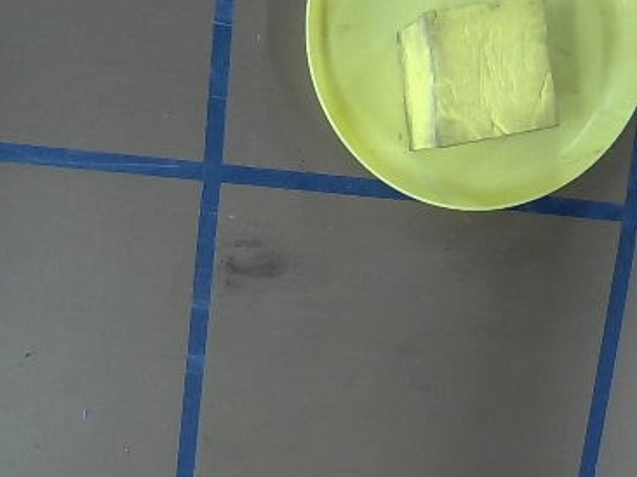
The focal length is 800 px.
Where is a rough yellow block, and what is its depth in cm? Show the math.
Position in the image: (476, 61)
Edges: (404, 84), (548, 60)
Size in the image = sqrt((548 - 404)^2 + (84 - 60)^2) = 146 px
Actual size ≈ 7.1 cm
Depth = focal length * actual size / size in the image = 800 * 7.1 / 146 = 38.9 cm
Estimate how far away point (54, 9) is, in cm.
41.2
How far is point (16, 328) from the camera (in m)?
0.440
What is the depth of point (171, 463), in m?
0.460
